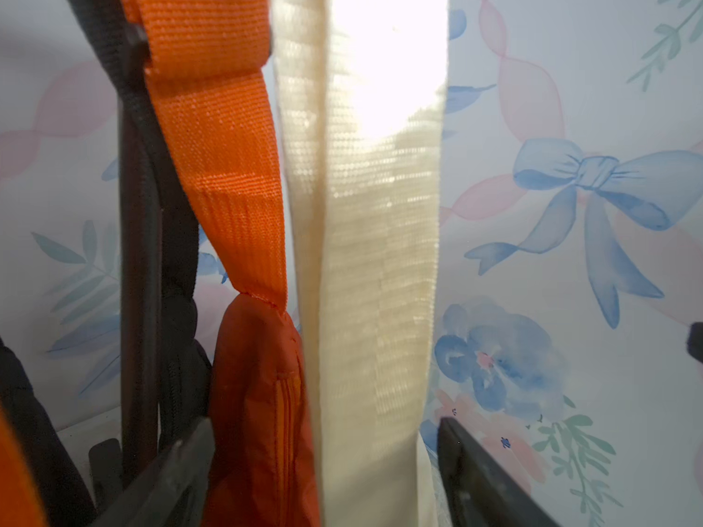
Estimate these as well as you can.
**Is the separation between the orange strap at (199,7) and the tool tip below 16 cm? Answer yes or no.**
yes

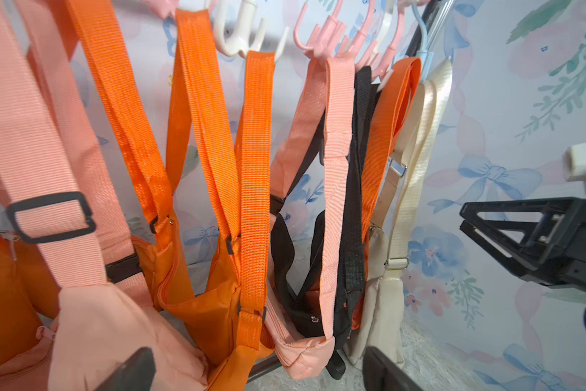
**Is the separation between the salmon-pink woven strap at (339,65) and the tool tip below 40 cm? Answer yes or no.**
yes

